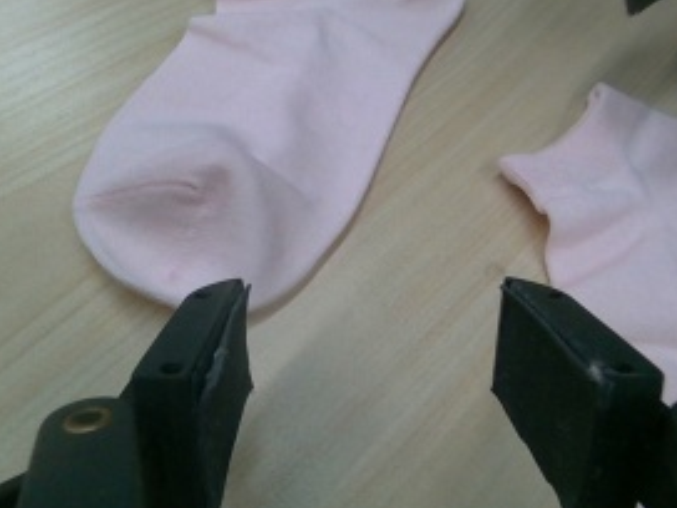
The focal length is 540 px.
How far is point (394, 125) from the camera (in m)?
0.182
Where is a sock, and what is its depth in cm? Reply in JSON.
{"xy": [230, 168], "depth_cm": 14.3}
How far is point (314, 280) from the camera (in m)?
0.150
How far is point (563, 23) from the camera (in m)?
0.224
